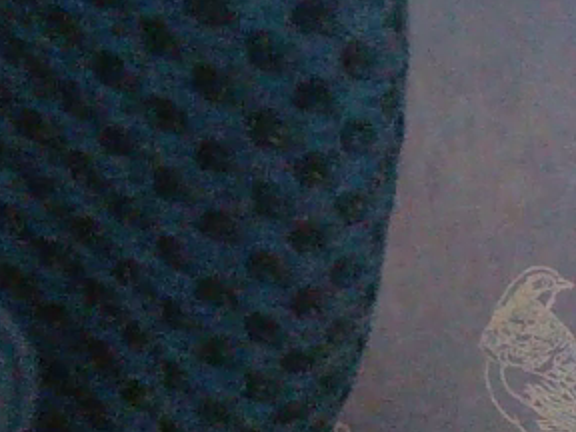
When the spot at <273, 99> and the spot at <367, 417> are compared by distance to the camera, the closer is the spot at <273, 99>.
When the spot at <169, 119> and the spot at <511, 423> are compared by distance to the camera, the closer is the spot at <169, 119>.
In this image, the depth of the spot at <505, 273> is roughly nine centimetres.
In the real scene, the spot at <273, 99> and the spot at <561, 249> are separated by six centimetres, point to point.
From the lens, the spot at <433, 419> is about nine centimetres away.
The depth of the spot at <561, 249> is nine centimetres.
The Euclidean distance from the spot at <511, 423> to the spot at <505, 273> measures two centimetres.
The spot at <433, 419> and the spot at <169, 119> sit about six centimetres from each other.
